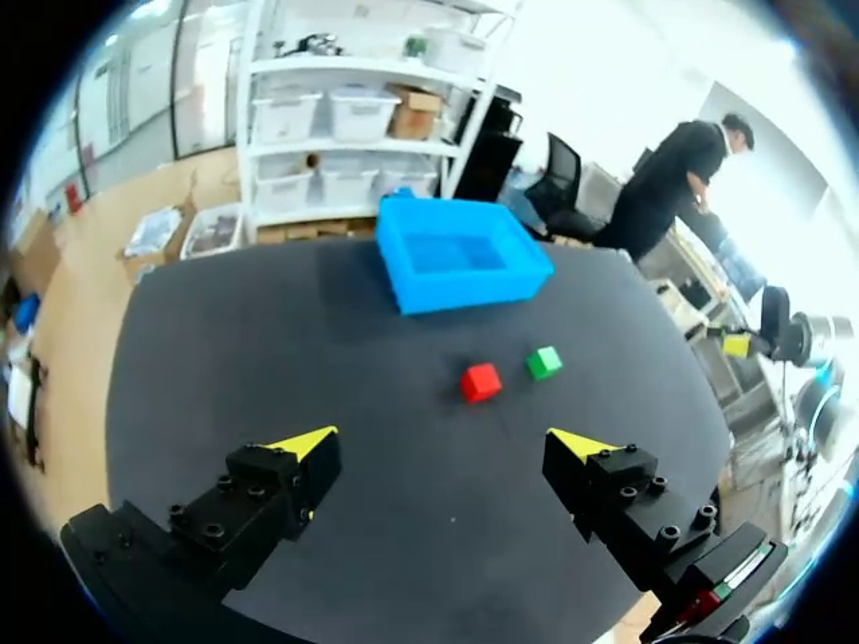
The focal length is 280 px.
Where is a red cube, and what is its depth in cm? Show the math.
Location: (482, 383)
Edges: (460, 389), (499, 376)
Apparent size = √((499 − 460)² + (389 − 376)²) = 41 px
True size ≈ 4.5 cm
Depth = focal length × true size ÷ apparent size = 280 × 4.5 ÷ 41 = 30.7 cm
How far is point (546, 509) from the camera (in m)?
0.253
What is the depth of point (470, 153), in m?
1.448
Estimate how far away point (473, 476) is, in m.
0.260
